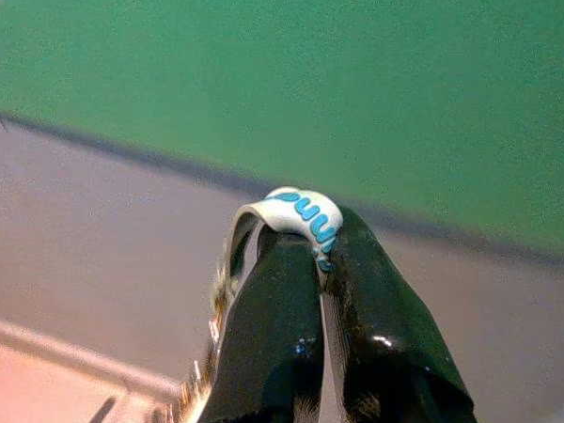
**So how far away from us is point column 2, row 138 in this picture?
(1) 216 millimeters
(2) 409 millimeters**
(2)

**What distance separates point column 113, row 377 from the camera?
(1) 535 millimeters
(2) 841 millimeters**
(2)

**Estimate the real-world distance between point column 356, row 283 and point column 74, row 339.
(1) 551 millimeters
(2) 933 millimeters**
(2)

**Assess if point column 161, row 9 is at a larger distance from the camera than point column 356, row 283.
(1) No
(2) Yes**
(2)

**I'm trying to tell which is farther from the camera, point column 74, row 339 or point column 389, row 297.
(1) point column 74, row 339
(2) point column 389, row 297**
(1)

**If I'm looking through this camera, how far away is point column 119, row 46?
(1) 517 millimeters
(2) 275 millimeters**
(2)

